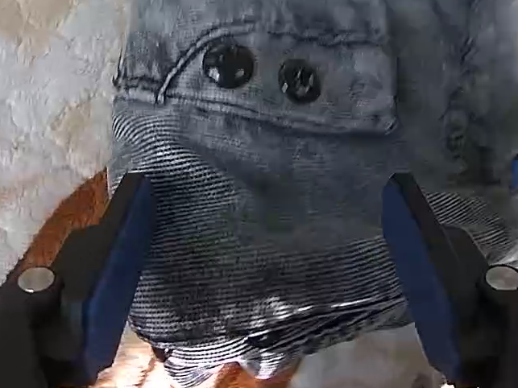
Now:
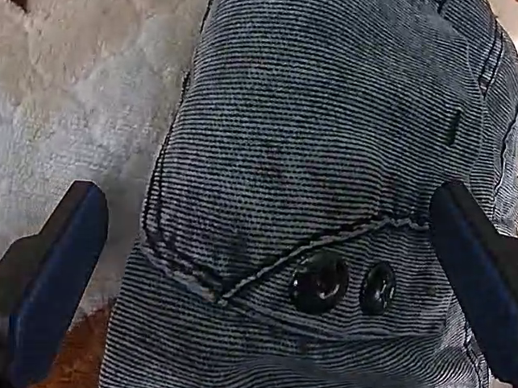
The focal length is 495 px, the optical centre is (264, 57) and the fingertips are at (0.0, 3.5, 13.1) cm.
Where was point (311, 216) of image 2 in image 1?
[205, 16]
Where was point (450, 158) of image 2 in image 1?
out of view
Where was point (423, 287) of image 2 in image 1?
[351, 85]
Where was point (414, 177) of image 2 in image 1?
[312, 3]
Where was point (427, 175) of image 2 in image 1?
[327, 2]
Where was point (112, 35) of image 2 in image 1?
out of view
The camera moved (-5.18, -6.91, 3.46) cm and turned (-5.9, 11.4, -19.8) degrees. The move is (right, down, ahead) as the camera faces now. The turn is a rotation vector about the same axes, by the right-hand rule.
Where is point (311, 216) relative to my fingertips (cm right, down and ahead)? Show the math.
Match in image 1: (205, 16)
Lens distortion: small
Corrected for the turn = (205, 16) rotated by (5.9, -11.4, 19.8) degrees = (129, -74)
Parallax in y = -74 - 216 = -290 px
Pixels from centre = -74 - 57 = -131 px
Depth = (focal length * move down - pixels from centre * move ahead) / parallax = (495 * (-6.91) - (-131) * 3.46) / (-290) = (-3420.45 - (-453.26)) / (-290) = -2967.19 / (-290) = 10.2 cm
Right of the camera = (x - centre x) * depth / focal length = (311 - 264) * 10.2 / 495 = 1.0 cm
Down from the camera = (y - centre y) * depth / focal length = (216 - 57) * 10.2 / 495 = 3.3 cm
Offset = (right, down, depth) - fingertips = (1.0, 3.3, 10.2) - (0.0, 3.5, 13.1) = (1.0, -0.2, -2.9) cm
Between the fingers? maybe
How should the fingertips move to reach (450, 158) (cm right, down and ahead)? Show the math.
Match in image 1: out of view, so can't triangulate
Estimated depth ~ 13.5 cm
Right of the camera ~ 5.4 cm
Down from the camera ~ 2.9 cm
Offset = (right, down, depth) - fingertips = (5.4, 2.9, 13.5) - (0.0, 3.5, 13.1) = (5.4, -0.6, 0.4) cm
Between the fingers? no
